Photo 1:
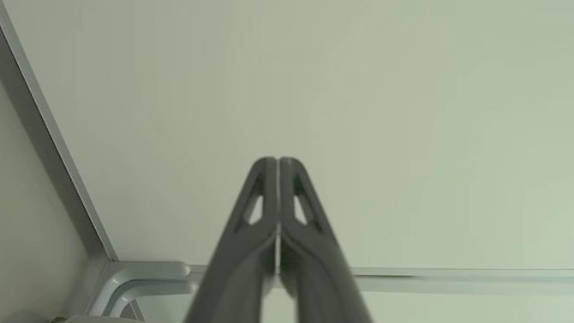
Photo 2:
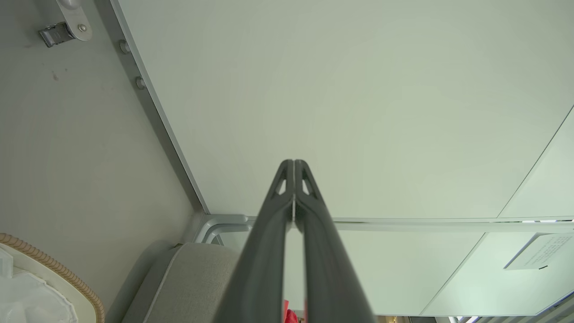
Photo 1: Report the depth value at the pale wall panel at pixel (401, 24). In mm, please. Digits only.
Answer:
555
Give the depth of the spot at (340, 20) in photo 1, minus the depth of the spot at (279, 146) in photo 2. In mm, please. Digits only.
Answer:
-128
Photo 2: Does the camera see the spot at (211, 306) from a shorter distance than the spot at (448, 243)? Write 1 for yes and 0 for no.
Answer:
1
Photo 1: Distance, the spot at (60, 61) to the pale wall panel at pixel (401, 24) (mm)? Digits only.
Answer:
506
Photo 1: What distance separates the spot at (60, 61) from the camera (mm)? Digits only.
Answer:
617
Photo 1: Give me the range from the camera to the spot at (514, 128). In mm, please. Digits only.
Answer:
644
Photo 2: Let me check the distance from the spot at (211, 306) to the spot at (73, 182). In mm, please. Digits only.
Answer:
427
